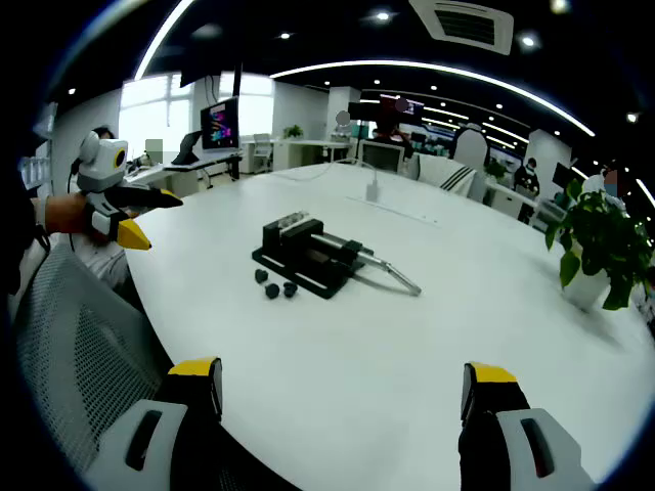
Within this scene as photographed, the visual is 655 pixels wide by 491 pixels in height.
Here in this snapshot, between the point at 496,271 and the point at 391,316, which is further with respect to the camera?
the point at 496,271

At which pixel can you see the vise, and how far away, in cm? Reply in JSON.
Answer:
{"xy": [308, 257], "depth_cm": 29.4}

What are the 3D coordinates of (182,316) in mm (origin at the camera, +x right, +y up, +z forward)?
(-185, -68, 205)

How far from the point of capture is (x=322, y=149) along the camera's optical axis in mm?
4298

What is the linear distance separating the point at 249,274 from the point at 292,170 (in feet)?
2.636

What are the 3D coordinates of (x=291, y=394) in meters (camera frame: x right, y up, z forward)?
(-0.040, -0.115, 0.157)

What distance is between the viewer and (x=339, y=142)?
4.155m

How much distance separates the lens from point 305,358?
19.0cm

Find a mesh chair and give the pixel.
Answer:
(83,339)

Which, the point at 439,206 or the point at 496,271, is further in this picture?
the point at 439,206

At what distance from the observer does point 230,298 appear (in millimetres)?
244

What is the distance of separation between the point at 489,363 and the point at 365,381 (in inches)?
5.97

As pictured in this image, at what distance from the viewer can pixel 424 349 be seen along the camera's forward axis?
0.208 m

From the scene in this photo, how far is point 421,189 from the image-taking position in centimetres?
88.3

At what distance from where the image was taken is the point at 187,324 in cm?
19.7

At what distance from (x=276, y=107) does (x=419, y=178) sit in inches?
190.45

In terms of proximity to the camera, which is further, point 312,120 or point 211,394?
point 312,120

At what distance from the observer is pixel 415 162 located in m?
1.085

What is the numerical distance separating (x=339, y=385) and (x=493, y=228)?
714 mm
